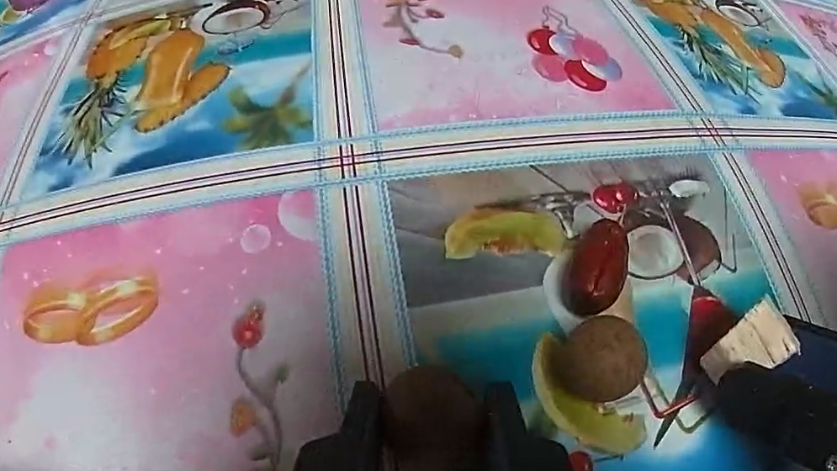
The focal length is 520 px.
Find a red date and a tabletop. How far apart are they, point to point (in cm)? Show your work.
Red date: at (600, 270), depth: about 13.5 cm
Tabletop: at (183, 253), depth: about 14.7 cm
Offset across the image: about 12.2 cm
Depth offset = 14.7 - 13.5 = 1.2 cm
Straight-line distance = sqrt(offset across the image^2 + depth offset^2) = sqrt(12.2^2 + 1.2^2) = 12.3 cm
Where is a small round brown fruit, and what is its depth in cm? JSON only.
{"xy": [431, 412], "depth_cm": 11.1}
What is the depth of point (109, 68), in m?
0.196
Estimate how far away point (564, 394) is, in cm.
13.1
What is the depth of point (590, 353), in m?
0.120
